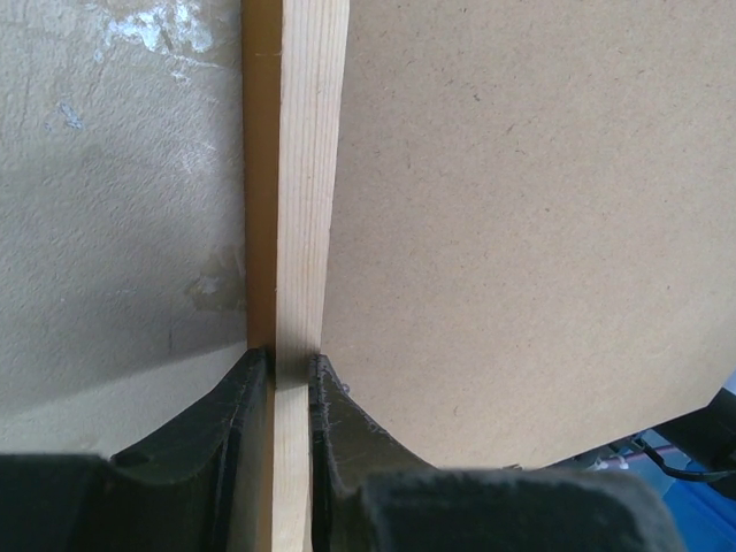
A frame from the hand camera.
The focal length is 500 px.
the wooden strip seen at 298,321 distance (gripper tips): 20 millimetres
